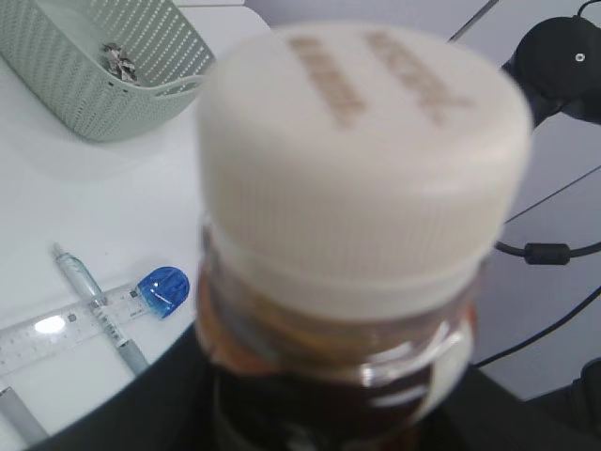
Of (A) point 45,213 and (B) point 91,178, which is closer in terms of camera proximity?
(A) point 45,213

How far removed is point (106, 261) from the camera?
0.379m

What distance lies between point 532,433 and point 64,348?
0.331 m

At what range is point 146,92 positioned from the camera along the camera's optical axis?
392mm

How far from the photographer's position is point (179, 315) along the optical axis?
39.4cm

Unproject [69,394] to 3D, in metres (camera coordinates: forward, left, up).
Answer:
(0.310, 0.155, -0.122)

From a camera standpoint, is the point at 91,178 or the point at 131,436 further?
the point at 91,178

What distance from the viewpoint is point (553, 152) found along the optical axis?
2.320 ft

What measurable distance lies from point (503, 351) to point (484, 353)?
0.111 ft

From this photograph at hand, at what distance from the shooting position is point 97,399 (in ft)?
1.047

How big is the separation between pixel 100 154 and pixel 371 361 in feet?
1.393

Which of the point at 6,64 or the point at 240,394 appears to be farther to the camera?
the point at 6,64

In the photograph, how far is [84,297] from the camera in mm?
348

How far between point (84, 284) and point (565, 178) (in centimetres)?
68.3

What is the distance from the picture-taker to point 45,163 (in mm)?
394

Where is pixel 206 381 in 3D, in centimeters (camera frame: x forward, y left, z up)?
(8.1, 1.7, -3.0)

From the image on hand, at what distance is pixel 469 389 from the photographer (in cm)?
7.8

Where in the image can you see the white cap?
(367, 150)
